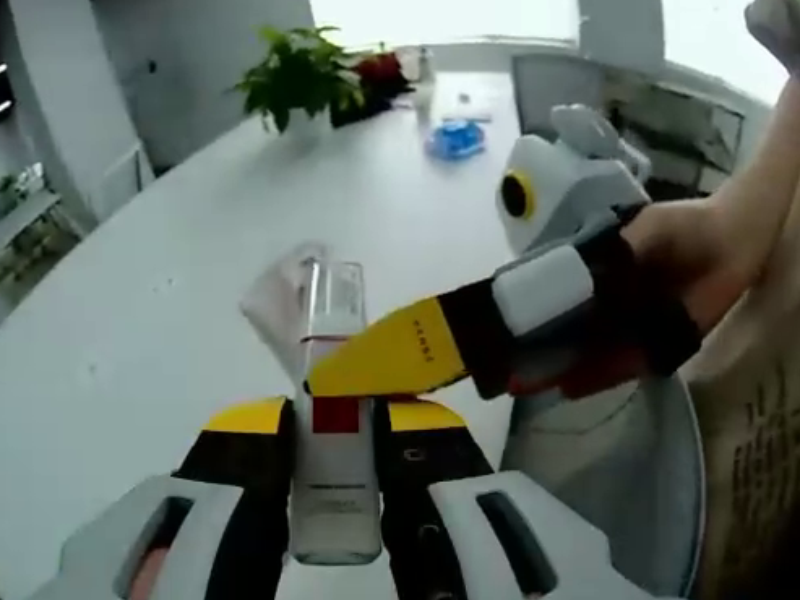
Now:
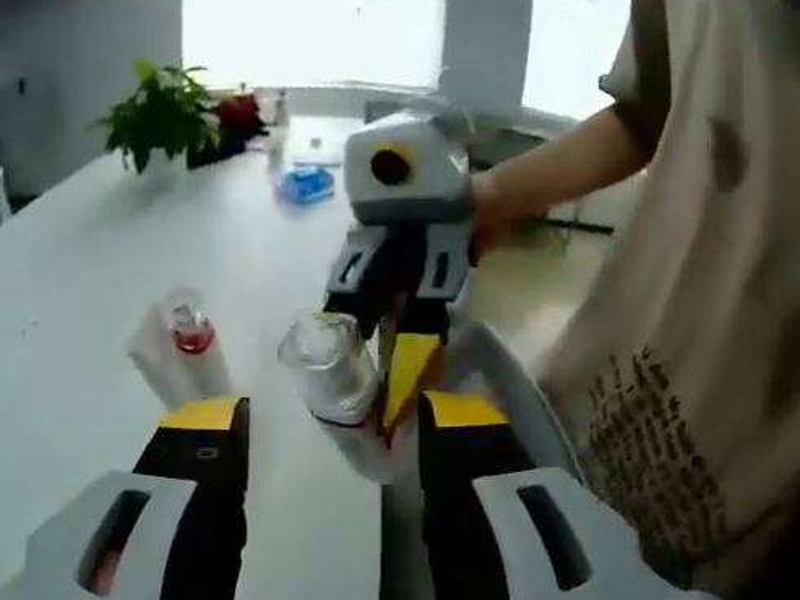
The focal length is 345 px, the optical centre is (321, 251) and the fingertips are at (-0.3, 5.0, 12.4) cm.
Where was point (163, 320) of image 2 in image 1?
[284, 276]
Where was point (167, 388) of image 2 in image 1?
[287, 348]
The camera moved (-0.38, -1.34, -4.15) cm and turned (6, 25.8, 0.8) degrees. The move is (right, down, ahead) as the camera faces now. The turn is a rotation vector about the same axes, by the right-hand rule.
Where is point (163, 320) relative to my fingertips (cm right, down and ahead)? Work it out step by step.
Same point in image 1: (284, 276)
Lens distortion: too large to triangulate
Estimated depth ~ 26.8 cm
Right of the camera ~ -13.5 cm
Down from the camera ~ 5.9 cm
Offset = (right, down, depth) - fingertips = (-13.5, 5.9, 26.8) - (-0.3, 5.0, 12.4) = (-13.2, 0.9, 14.4) cm
If I closed now, would that point be between the fingertips? no
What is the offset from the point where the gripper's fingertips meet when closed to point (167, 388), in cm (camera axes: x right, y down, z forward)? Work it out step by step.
Same point in image 1: (287, 348)
Lens distortion: too large to triangulate
Estimated depth ~ 25.9 cm
Right of the camera ~ -13.2 cm
Down from the camera ~ 11.8 cm
Offset = (right, down, depth) - fingertips = (-13.2, 11.8, 25.9) - (-0.3, 5.0, 12.4) = (-12.9, 6.8, 13.5) cm
If I closed now, would that point be between the fingertips? no
